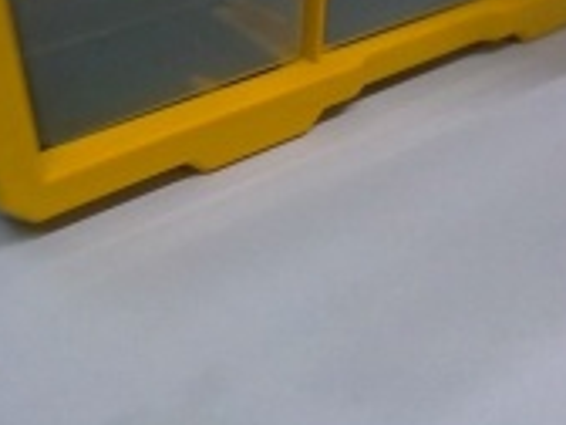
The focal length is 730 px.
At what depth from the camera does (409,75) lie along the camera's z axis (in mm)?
340

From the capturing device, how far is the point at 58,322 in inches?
8.55

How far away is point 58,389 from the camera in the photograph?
199 millimetres

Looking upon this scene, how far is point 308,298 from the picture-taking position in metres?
0.231

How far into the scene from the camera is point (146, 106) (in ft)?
0.859

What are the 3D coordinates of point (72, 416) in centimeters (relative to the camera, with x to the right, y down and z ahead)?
(-5.7, 5.5, 19.2)

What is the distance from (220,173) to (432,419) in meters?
0.124

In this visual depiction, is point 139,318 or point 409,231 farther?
point 409,231

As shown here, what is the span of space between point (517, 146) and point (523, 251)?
6.4 centimetres

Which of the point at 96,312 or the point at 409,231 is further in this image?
the point at 409,231

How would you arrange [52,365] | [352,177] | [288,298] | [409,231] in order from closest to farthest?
[52,365] < [288,298] < [409,231] < [352,177]

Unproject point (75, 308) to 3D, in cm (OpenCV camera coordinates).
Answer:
(-6.4, 3.0, 22.2)

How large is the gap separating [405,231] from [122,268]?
0.322 feet

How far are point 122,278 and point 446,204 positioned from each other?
11.9cm

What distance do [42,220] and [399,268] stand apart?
0.119 meters

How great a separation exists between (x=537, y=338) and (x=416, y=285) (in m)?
0.040

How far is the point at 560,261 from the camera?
9.81 inches

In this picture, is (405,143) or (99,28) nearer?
(99,28)

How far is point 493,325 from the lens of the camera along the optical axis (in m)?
0.225

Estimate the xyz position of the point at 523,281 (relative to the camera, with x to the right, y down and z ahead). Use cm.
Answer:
(7.9, 2.3, 24.1)

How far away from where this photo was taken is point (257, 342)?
0.216 meters

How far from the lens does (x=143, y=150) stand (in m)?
0.251

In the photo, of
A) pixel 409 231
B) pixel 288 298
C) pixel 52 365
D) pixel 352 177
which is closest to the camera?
pixel 52 365
